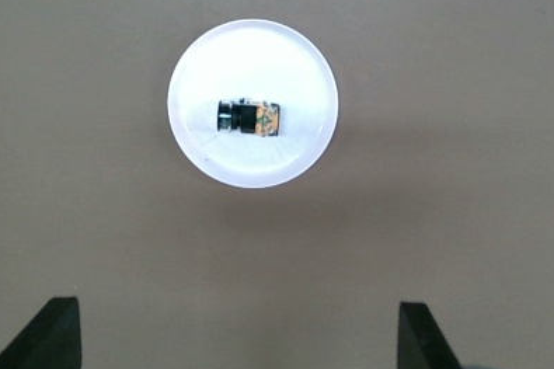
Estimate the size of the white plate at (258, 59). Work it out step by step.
Physical span ≈ 18.4 cm
Opposite edges: (169, 103), (337, 103)
Apparent span = 337 - 169 = 168 px
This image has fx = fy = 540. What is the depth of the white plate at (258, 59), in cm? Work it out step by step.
Distance = focal length · physical span / apparent span = 540 · 18.4 / 168 = 59.1 cm
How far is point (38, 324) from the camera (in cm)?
13.2
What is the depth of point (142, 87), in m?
0.607
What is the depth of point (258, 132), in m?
0.585
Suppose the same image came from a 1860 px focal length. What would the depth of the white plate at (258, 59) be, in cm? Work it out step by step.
Distance = focal length · physical span / apparent span = 1860 · 18.4 / 168 = 203.7 cm
